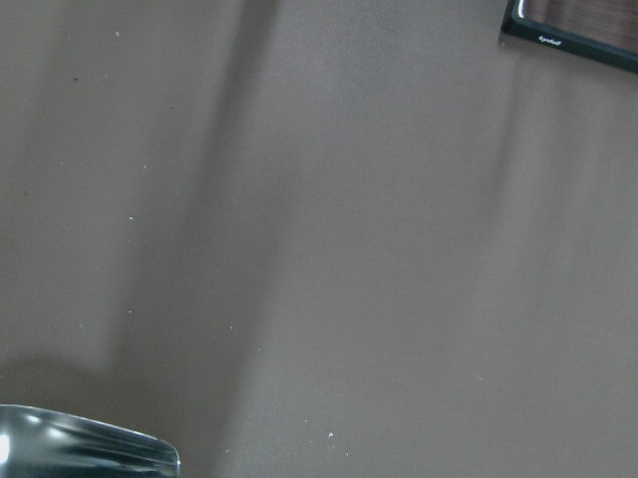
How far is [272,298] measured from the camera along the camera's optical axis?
1.051 ft

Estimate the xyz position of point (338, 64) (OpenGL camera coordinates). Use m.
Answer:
(0.013, 0.123, -0.328)

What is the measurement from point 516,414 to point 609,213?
157 mm

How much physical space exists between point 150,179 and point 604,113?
1.075 ft

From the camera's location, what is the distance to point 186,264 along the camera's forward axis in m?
0.320

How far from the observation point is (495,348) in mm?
323

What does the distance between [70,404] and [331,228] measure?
0.711ft

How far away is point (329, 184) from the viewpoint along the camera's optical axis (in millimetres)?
324

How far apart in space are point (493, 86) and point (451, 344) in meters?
0.186

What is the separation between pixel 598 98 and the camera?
1.088ft

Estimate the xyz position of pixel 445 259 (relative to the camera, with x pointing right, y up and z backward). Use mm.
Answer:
(88, -15, -324)

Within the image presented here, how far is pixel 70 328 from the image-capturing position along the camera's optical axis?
1.038 ft

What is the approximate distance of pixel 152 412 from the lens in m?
0.317

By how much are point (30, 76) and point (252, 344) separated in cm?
24.4

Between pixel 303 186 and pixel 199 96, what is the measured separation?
9.7 cm

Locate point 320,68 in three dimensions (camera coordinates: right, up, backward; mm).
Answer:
(0, 120, -327)

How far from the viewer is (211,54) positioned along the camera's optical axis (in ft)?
1.069

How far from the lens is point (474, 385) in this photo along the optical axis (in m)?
0.322
